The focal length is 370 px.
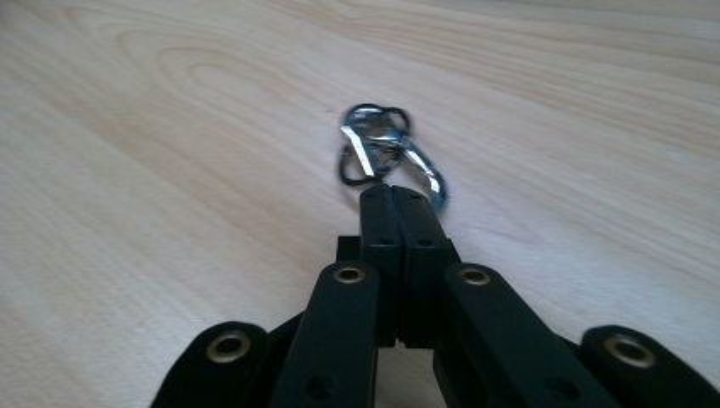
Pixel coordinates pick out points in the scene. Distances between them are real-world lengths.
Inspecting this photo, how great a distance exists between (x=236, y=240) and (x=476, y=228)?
0.246 ft

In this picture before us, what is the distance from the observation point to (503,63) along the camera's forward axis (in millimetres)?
138

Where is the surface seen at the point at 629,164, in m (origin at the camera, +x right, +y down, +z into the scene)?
(0.084, -0.012, 0.114)

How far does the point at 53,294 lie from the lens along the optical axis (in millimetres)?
118

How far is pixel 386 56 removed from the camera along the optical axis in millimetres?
148

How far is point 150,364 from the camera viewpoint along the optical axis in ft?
0.34

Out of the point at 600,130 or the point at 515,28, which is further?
the point at 515,28

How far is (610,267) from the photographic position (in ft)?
0.33

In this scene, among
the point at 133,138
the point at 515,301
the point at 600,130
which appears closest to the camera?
the point at 515,301

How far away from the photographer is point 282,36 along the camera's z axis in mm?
161

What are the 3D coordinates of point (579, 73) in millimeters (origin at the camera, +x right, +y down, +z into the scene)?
(79, -47, 132)

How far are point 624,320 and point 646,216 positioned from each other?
32 millimetres

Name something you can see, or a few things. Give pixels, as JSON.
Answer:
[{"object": "small metal key ring", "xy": [381, 148]}]

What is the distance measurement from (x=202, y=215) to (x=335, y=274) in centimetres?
7.2

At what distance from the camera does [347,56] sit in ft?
0.49

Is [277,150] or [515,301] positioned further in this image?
[277,150]

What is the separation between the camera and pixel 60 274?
0.12m

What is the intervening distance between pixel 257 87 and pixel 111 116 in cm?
6.3
